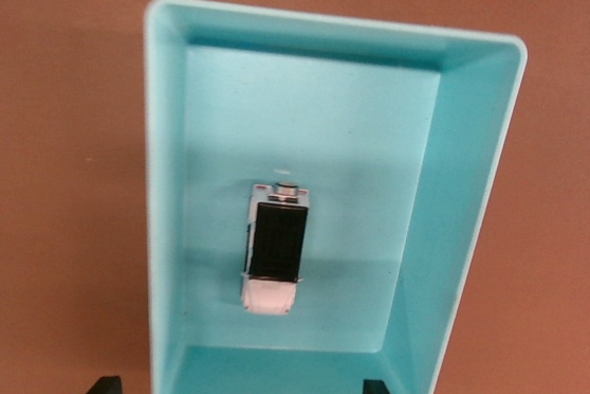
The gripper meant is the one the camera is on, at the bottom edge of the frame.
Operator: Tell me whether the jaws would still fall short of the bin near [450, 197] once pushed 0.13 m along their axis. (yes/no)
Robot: yes
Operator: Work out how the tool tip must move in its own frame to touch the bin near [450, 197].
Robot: Move the gripper 157 mm right, 75 mm up and 177 mm forward.
